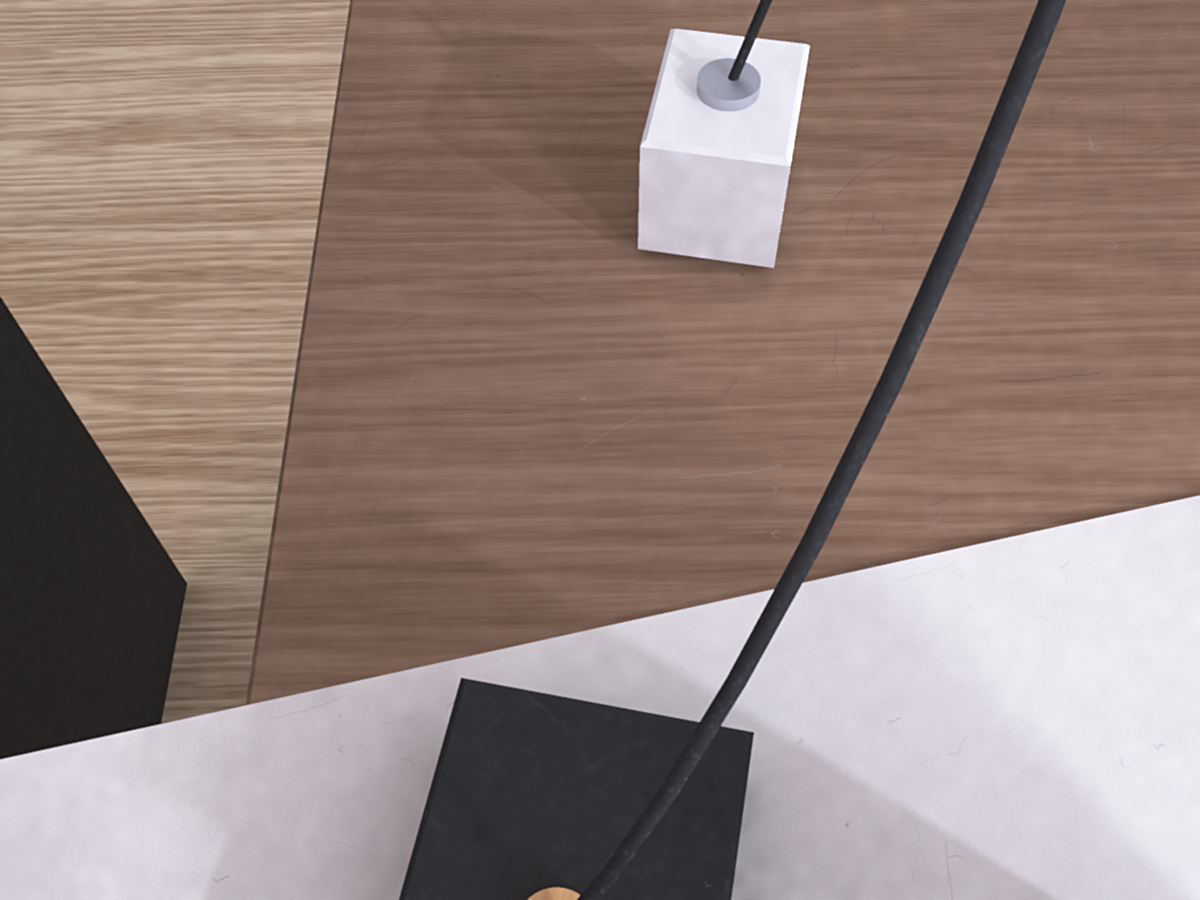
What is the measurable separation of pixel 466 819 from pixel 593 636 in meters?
0.08

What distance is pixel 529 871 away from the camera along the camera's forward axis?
310 millimetres

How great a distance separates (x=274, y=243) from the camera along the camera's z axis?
1.57m

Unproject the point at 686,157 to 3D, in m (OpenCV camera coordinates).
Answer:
(0.031, -0.103, 0.428)

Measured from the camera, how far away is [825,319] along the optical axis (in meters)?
0.46

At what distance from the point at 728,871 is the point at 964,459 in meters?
0.18

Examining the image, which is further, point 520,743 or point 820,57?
point 820,57

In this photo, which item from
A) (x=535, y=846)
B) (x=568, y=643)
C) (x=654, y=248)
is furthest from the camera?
(x=654, y=248)

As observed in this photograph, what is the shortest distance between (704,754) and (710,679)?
2.01 inches

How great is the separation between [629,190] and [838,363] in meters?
0.12

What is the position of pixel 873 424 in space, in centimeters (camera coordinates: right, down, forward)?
(4.6, -0.4, 20.2)

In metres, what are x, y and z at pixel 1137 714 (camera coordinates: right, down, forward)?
(0.163, 0.080, 0.368)

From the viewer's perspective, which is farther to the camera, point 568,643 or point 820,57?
point 820,57

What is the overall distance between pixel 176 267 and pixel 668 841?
4.588 feet

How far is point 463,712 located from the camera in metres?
0.33

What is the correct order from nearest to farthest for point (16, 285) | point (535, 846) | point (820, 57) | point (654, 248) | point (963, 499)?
1. point (535, 846)
2. point (963, 499)
3. point (654, 248)
4. point (820, 57)
5. point (16, 285)

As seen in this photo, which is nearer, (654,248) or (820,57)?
(654,248)

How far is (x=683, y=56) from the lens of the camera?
451 mm

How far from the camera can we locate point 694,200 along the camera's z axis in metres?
0.44

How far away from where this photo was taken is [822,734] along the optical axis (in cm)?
36.6

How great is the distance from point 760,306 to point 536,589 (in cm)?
14.5

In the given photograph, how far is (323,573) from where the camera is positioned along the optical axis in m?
0.40

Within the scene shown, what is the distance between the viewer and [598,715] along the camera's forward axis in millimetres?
333
